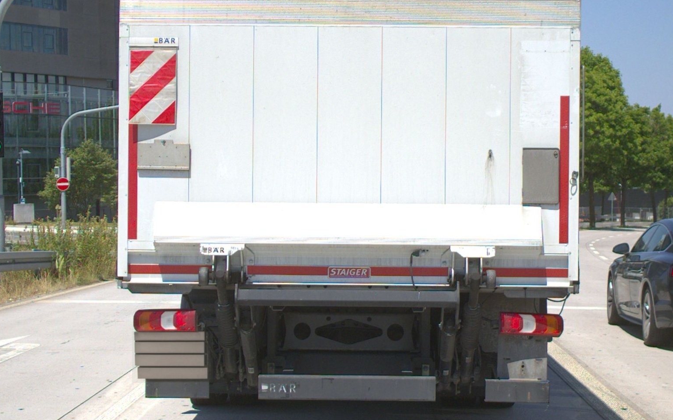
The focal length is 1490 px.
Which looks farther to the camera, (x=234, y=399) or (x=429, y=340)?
(x=234, y=399)

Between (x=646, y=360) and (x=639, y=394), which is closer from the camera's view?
(x=639, y=394)

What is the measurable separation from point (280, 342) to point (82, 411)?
2.90 m

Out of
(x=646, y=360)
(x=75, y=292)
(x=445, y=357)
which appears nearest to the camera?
(x=445, y=357)

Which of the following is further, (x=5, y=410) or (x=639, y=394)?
(x=639, y=394)

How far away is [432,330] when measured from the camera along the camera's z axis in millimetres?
8404

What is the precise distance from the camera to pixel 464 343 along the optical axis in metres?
10.3

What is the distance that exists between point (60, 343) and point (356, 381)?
806 centimetres

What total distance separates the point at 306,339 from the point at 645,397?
425 cm

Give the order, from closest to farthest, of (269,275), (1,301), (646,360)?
(269,275) → (646,360) → (1,301)

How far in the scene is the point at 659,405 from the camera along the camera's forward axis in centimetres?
1141

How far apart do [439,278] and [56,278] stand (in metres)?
17.8

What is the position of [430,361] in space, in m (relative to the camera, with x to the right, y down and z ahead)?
(0.53, 0.85, 8.40)

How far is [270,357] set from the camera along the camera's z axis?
8.51m

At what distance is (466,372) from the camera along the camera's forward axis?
28.1 ft

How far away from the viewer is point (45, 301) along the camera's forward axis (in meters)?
22.0

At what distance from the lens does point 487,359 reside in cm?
1022

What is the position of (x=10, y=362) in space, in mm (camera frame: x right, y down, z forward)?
(-3040, 1416, 13972)

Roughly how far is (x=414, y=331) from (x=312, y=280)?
2.87 feet

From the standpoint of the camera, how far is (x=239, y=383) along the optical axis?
27.7 feet

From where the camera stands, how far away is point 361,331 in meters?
8.90

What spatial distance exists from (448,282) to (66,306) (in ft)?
45.4

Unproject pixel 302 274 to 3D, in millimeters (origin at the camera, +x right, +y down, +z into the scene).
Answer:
(-190, 352, 8221)
